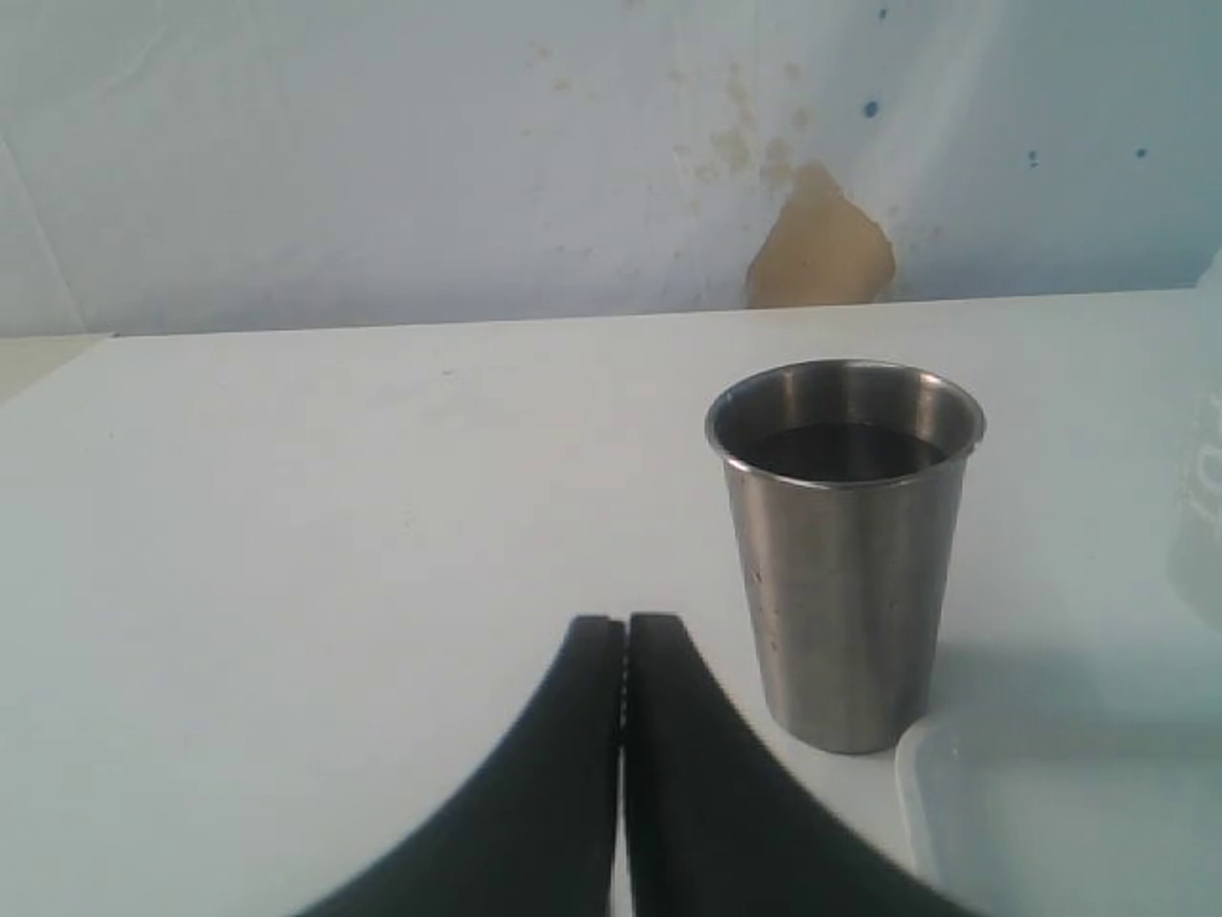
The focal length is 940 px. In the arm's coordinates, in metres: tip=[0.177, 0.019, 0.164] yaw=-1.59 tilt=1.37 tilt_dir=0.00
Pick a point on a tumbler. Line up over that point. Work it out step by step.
Tumbler: at (844, 554)
Going straight down, the gripper lands: below the image
Offset right in the image ≈ 0.061 m
Offset up in the image ≈ 0.140 m
Image right, in the arm's axes = (cos(yaw), sin(yaw)) = (cos(-1.59), sin(-1.59)) = (-0.019, -1.000)
Image up, in the arm's axes = (-sin(yaw), cos(yaw)) = (1.000, -0.019)
Move = offset right × image right + offset up × image up = 0.061 × (-0.019, -1.000) + 0.140 × (1.000, -0.019) = (0.139, -0.064) m
New position = tip + move = (0.177, 0.019) + (0.139, -0.064) = (0.316, -0.045) m
Distance to move = √(0.139² + (-0.064)²) = 0.153 m
Lined up before the move (within 0.02 m)? 0.153 ≥ 0.02, so no
